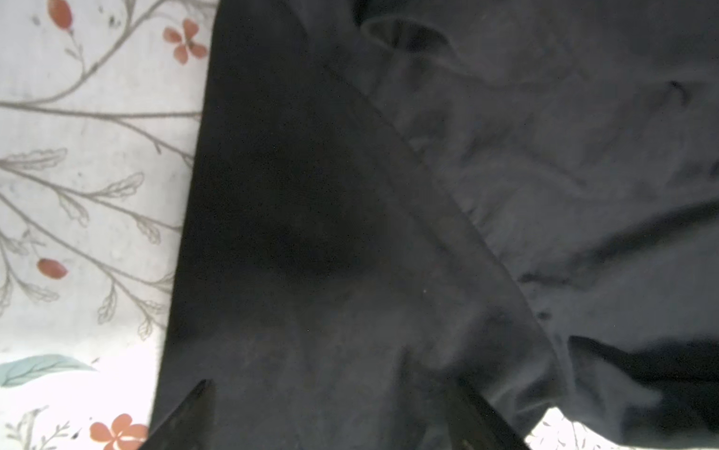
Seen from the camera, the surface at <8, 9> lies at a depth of 3.0 in.
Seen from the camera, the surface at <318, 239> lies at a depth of 4.7 in.
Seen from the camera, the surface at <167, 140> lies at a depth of 3.8 in.
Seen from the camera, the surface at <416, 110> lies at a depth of 4.7 in.
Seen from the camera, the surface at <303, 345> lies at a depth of 5.1 in.
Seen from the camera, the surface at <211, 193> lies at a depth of 4.1 in.
